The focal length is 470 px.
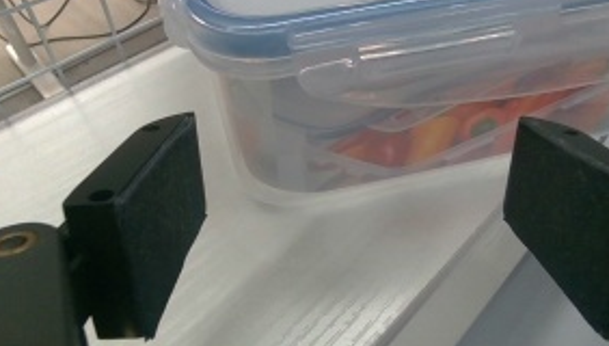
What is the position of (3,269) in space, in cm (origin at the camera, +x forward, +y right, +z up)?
(6.6, -4.1, -1.3)

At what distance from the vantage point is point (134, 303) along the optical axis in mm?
80

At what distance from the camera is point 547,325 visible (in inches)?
12.66

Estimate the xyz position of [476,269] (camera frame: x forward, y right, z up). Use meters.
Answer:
(0.334, 0.124, -0.069)

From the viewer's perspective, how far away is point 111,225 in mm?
75

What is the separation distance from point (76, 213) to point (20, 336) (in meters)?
0.02

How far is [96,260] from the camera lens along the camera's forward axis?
0.254 feet

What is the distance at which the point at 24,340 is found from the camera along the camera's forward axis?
0.05 meters

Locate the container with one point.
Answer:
(469,29)

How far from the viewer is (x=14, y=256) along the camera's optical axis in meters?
0.07

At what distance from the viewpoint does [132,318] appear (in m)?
0.08

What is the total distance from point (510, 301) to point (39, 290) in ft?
1.10

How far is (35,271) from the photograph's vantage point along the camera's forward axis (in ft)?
0.21
